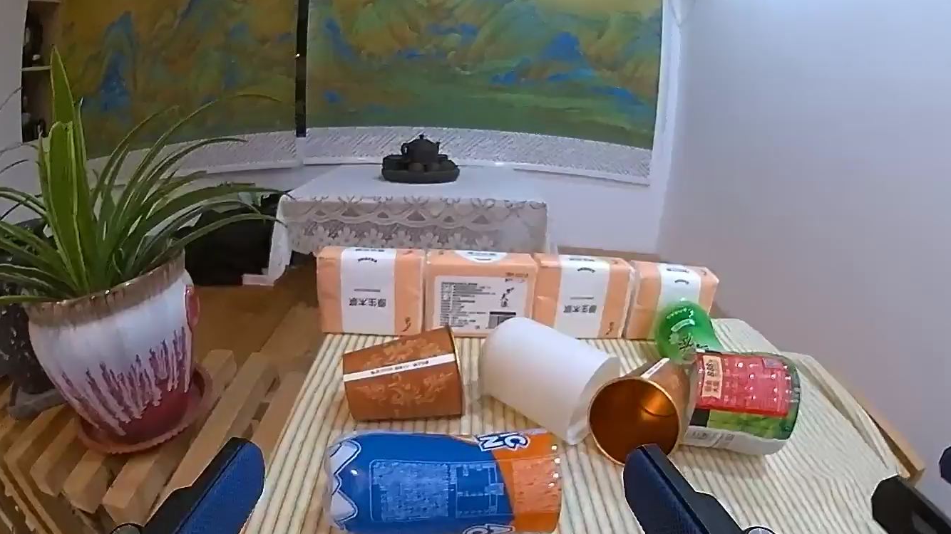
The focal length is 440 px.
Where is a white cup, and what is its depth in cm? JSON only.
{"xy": [547, 379], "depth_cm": 30.5}
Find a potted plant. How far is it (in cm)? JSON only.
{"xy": [110, 347], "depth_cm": 24.2}
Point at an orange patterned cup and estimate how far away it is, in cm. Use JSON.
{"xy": [402, 374], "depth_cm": 31.0}
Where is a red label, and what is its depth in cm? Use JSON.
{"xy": [746, 397], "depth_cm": 26.6}
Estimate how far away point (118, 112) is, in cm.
151.3
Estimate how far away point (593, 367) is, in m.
0.29
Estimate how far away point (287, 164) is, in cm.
167.8
